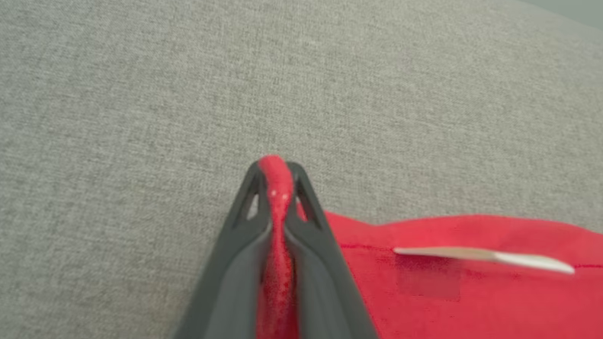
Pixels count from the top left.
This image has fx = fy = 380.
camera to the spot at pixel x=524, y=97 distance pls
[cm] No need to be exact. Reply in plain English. The depth of the spot at pixel x=524, y=97 is 19 centimetres.
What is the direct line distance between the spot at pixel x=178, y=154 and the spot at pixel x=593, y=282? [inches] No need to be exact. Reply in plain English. Between the spot at pixel x=178, y=154 and the spot at pixel x=593, y=282, the distance is 6 inches.
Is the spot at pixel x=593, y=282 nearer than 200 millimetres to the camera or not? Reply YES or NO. YES
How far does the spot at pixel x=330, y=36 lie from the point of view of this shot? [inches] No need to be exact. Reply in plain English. From where the picture was taken, the spot at pixel x=330, y=36 is about 7 inches away.
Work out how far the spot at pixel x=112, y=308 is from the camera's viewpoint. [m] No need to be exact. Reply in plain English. Seen from the camera, the spot at pixel x=112, y=308 lies at a depth of 0.10 metres.
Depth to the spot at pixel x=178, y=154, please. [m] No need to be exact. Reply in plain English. In camera coordinates, the spot at pixel x=178, y=154 has a depth of 0.12 metres.
